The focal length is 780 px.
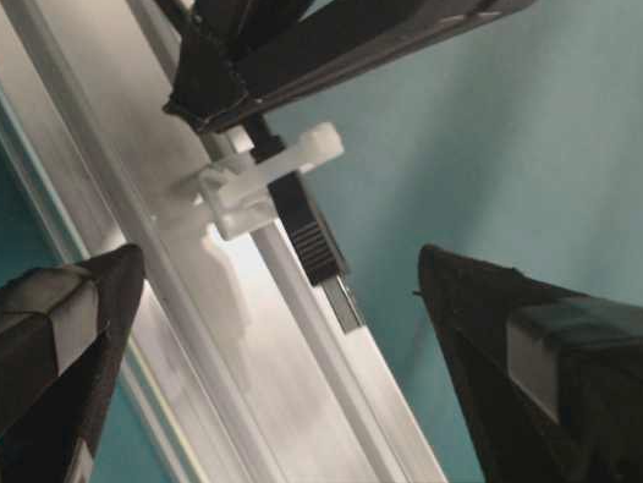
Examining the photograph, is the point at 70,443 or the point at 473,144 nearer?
the point at 70,443

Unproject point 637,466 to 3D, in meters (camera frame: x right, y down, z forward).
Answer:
(0.036, 0.026, 0.091)

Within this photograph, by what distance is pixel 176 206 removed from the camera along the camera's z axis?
0.185 metres

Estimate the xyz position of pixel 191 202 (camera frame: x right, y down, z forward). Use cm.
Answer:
(-3.1, -0.9, 18.7)

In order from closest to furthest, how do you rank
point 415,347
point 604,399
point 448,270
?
1. point 604,399
2. point 448,270
3. point 415,347

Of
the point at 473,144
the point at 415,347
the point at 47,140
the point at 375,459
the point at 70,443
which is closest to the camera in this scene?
the point at 70,443

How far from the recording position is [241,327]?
18.8 centimetres

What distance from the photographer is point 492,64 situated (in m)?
0.279

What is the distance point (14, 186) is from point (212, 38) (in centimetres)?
7.9

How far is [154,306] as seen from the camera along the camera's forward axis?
179mm

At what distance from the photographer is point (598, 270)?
0.926 ft

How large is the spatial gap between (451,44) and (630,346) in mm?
190

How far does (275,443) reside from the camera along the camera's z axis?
18.6 centimetres

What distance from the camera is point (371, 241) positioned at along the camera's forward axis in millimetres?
240

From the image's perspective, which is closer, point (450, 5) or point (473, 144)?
point (450, 5)

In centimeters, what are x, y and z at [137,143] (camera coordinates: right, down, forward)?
(-4.4, -2.3, 18.3)

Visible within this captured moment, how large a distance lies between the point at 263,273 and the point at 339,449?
0.155 ft

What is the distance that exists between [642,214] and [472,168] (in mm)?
80

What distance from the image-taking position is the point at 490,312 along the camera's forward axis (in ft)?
0.424

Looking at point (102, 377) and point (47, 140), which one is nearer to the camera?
point (102, 377)

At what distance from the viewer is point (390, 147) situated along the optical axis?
9.88 inches

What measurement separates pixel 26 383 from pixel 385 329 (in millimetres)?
149

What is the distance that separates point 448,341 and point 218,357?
0.059m
